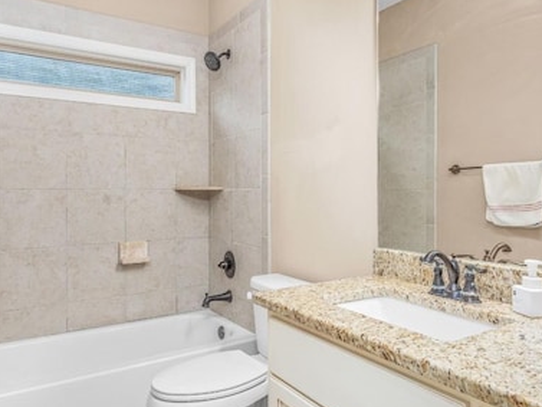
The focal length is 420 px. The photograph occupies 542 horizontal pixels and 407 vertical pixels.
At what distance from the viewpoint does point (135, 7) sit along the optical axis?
2.68 metres

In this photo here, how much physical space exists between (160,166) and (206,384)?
1.53 meters

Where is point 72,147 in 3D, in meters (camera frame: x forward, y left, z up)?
(2.49, 1.17, 0.33)

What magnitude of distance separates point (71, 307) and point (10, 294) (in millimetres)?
323

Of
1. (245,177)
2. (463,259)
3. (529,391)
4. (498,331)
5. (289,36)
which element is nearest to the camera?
(529,391)

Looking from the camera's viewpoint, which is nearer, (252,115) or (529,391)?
(529,391)

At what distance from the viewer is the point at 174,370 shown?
179 centimetres

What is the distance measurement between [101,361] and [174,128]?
151 cm

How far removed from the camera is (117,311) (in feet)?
8.62

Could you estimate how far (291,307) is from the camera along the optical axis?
1184 mm

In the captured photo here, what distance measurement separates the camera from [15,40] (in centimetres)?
234

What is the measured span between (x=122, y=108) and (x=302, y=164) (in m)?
1.30

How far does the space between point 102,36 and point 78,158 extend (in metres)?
0.77

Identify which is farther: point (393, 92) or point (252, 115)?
point (252, 115)

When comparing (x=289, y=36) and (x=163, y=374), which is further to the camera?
(x=289, y=36)

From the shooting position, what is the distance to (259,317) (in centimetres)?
213

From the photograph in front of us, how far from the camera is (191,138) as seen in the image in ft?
9.41

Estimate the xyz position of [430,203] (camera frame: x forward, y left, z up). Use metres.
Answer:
(1.44, -0.55, 0.00)

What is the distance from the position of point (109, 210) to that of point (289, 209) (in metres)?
1.18

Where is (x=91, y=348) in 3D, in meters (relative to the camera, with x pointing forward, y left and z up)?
(2.48, 1.05, -0.85)

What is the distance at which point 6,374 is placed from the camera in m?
2.26

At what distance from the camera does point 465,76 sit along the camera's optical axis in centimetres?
134

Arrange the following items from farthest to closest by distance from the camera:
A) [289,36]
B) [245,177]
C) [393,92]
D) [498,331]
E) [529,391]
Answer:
[245,177]
[289,36]
[393,92]
[498,331]
[529,391]
